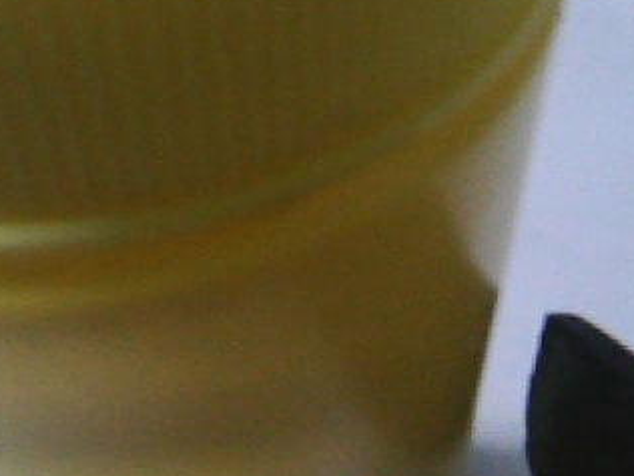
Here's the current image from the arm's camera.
the spot at (181, 258) observed depth (millimeters) = 128
the spot at (255, 338) camera distance (millimeters) = 110
distance the spot at (65, 181) to the spot at (133, 360) (millimeters) = 36
